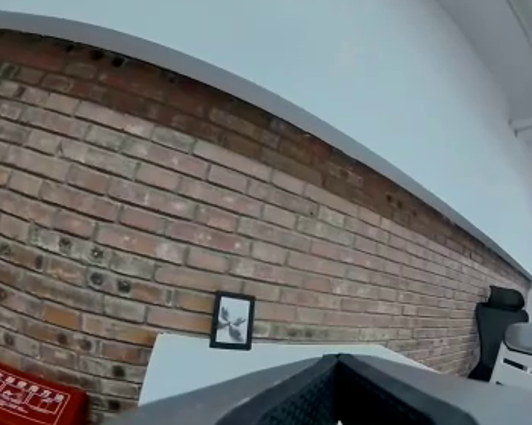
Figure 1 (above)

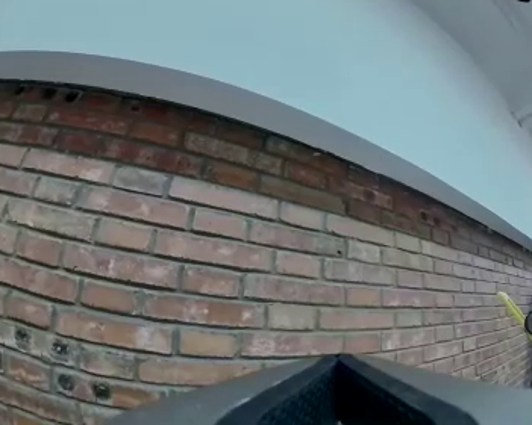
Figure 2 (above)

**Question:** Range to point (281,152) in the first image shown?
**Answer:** 73.6 centimetres.

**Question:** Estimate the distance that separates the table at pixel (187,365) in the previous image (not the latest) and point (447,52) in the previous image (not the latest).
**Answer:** 194.0 centimetres.

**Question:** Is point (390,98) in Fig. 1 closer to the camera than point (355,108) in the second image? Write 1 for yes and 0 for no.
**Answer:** 0

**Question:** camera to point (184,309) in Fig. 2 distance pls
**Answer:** 41.3 centimetres.

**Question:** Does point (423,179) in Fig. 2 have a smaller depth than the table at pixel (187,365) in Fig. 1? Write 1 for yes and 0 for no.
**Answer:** 0

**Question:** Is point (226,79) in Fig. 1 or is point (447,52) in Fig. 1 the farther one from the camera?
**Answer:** Point (447,52) in Fig. 1.

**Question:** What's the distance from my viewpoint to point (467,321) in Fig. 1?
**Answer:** 99.6 centimetres.

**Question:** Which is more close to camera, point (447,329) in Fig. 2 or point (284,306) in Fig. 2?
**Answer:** Point (284,306) in Fig. 2.

